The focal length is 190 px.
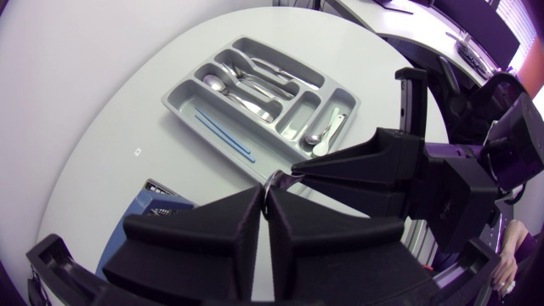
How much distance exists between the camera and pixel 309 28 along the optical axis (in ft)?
1.92

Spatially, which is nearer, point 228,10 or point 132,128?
point 132,128

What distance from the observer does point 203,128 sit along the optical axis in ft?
1.32

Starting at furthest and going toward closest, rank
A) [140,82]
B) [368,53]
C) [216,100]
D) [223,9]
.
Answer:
[223,9] → [368,53] → [140,82] → [216,100]

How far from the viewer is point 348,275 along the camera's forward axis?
0.109 feet

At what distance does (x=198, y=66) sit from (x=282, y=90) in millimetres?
207

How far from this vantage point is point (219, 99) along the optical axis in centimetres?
38.0

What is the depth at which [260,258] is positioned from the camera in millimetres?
286

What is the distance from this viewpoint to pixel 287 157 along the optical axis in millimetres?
363

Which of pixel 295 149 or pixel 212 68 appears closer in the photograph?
pixel 295 149

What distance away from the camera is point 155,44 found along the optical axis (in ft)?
1.79

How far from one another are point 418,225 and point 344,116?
296 millimetres

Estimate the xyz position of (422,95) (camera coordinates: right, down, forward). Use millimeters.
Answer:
(112, -30, 100)

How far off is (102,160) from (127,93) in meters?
0.22

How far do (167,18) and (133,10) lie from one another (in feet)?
0.49

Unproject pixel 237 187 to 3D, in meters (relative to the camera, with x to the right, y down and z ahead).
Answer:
(-0.049, 0.090, 0.347)

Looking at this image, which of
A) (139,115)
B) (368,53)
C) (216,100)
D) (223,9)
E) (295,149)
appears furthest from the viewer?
(223,9)

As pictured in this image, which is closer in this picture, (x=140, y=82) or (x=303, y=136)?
(x=303, y=136)

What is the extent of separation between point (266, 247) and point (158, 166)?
274mm

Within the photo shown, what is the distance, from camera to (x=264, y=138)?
37.3 centimetres

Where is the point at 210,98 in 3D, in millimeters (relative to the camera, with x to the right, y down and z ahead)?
(-117, -88, 403)

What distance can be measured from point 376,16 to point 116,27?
3.491 feet

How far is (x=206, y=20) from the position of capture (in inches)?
27.04
